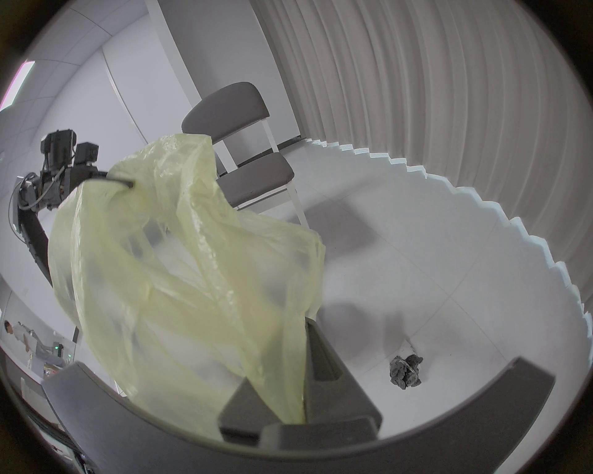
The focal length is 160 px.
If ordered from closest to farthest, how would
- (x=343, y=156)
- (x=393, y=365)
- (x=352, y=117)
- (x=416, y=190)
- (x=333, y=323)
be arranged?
(x=393, y=365) → (x=333, y=323) → (x=416, y=190) → (x=352, y=117) → (x=343, y=156)

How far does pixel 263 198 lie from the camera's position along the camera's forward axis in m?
0.501

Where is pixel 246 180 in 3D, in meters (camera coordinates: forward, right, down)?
(0.540, -0.179, -0.204)

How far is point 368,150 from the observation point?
54.20 inches

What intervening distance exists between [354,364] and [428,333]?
0.274 m

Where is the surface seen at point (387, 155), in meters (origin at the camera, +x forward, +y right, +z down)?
(1.212, 0.805, -0.728)

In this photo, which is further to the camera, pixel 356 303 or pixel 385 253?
pixel 385 253

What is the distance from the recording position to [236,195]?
0.475m

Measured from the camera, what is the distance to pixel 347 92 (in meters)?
1.073

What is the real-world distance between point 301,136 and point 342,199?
1.860m

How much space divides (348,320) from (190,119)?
106.1 centimetres

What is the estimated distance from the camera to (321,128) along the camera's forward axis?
68.04 inches

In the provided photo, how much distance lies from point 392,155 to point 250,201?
1.254 meters

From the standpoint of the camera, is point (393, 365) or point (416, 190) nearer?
point (393, 365)

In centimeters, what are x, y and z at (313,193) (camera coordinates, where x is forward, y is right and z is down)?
(116.7, 12.5, -32.8)

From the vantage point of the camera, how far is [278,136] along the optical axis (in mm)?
2162

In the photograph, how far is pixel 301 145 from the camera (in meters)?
2.151

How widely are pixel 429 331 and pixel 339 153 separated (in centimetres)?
168.1

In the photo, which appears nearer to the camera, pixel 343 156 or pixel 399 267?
pixel 399 267

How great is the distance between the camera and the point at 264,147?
2.189 m

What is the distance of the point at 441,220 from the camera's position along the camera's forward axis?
25.63 inches

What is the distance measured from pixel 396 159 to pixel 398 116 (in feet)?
1.183

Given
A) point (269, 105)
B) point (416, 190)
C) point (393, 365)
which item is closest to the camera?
point (393, 365)
